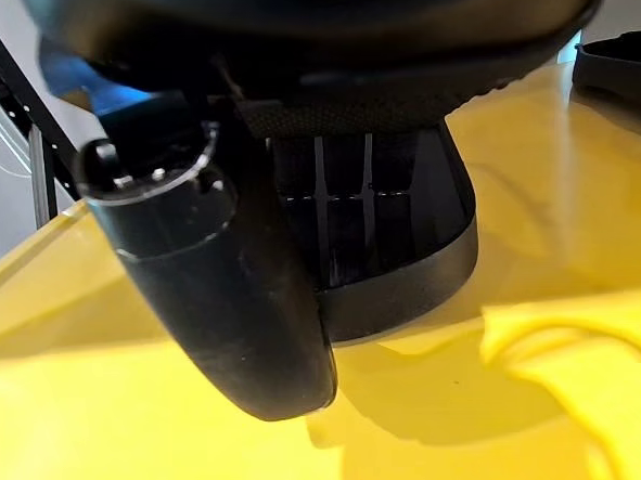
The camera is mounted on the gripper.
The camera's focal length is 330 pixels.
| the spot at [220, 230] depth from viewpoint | 6 cm. |
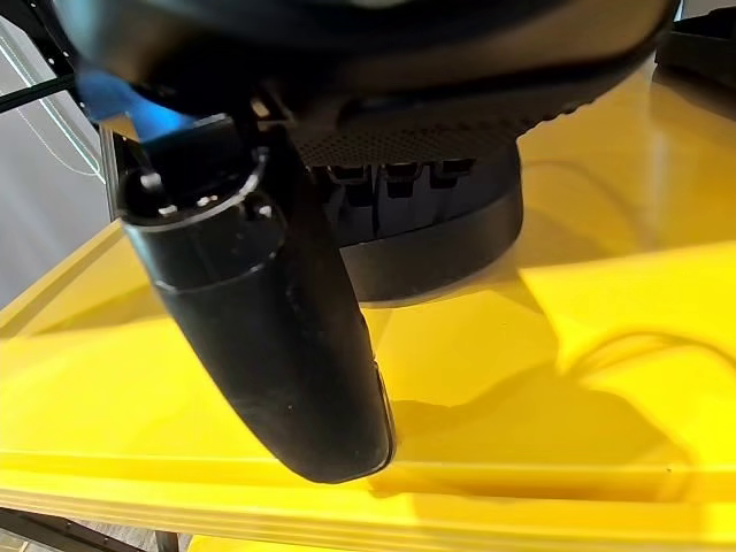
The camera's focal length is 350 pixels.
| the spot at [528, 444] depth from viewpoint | 11 cm. |
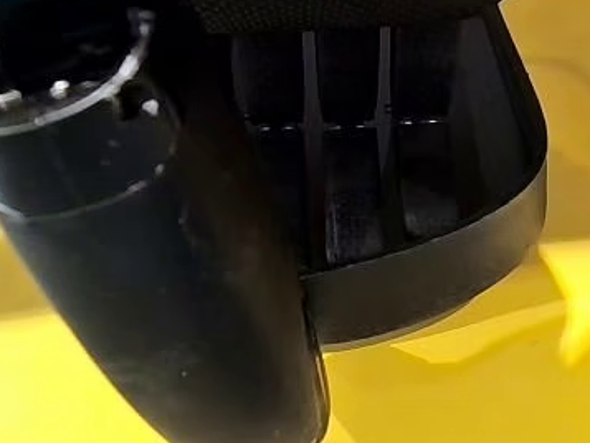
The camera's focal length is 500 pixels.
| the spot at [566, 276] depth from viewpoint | 14 cm. |
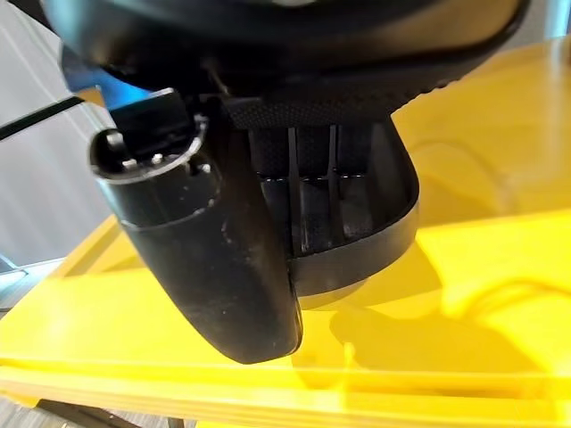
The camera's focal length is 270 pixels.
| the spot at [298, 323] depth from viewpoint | 9 cm. |
